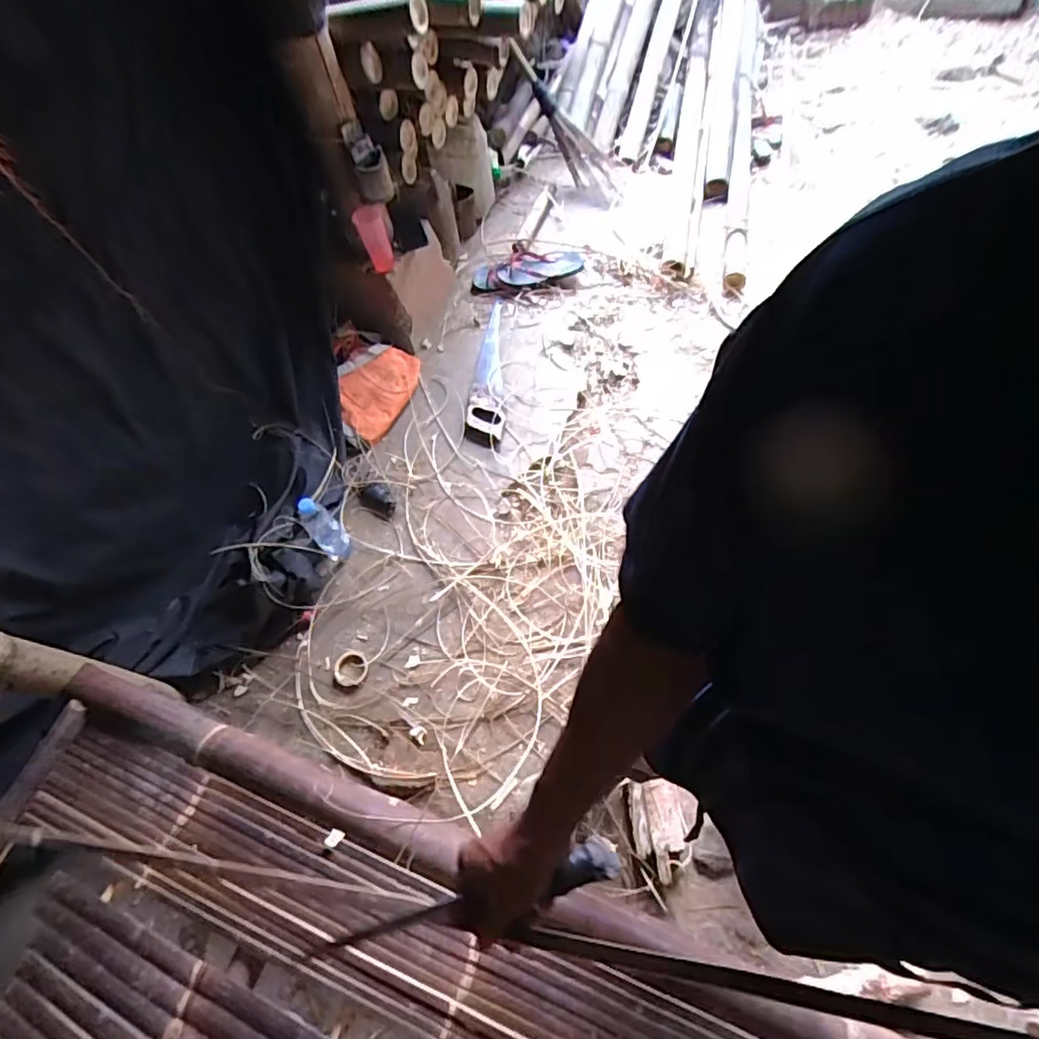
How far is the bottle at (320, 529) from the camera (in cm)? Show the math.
Edges: (300, 500), (347, 557)
True size ~ 17.5 cm
Apparent size = sqrt((347 - 300)**2 + (557 - 500)**2) = 74 px
Focal length ~ 600 px
Depth = focal length * true size / apparent size = 600 * 17.5 / 74 = 141.9 cm
